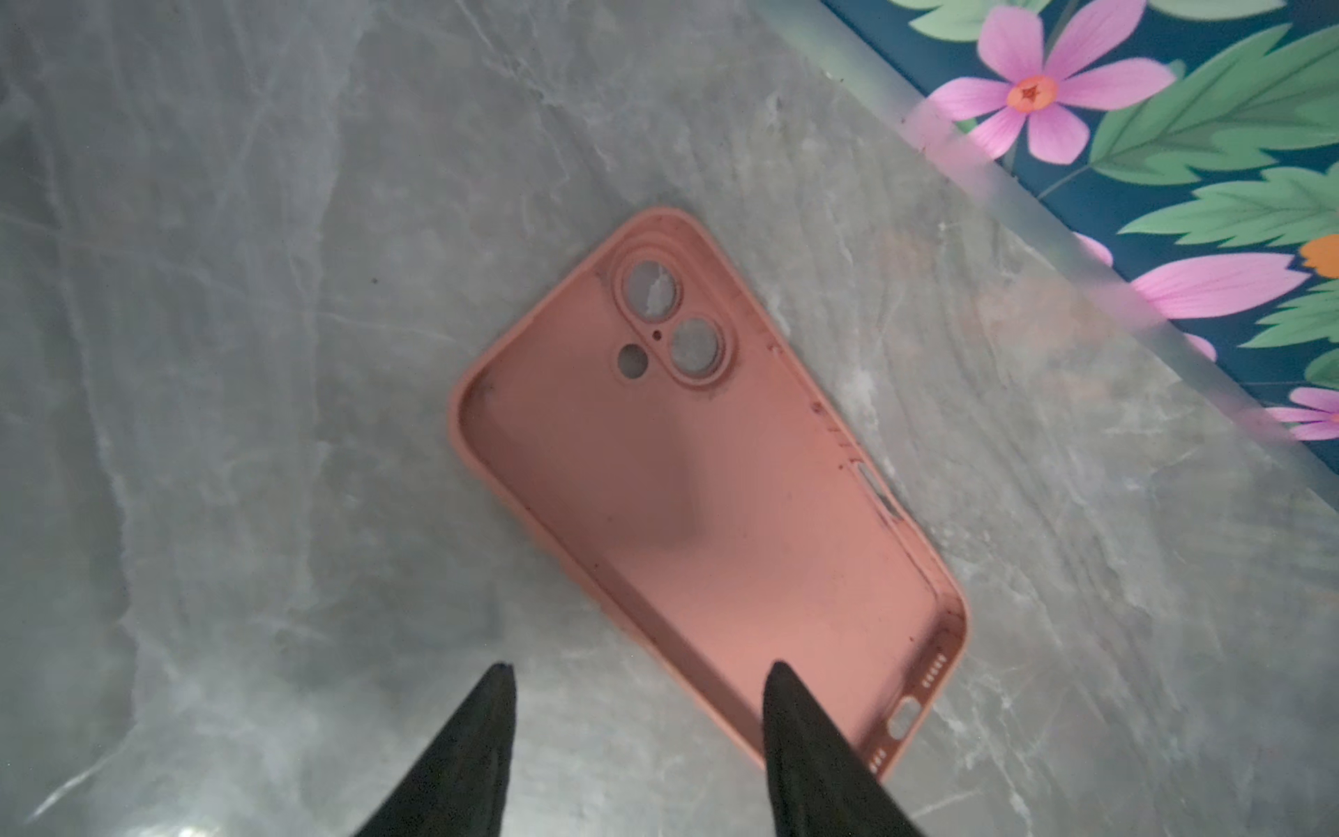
Would a ruler show the salmon-pink silicone phone case as wider than 3.8 cm?
A) No B) Yes
B
How much distance separates the camera from the salmon-pink silicone phone case?
A) 12 cm B) 8 cm C) 25 cm D) 18 cm
A
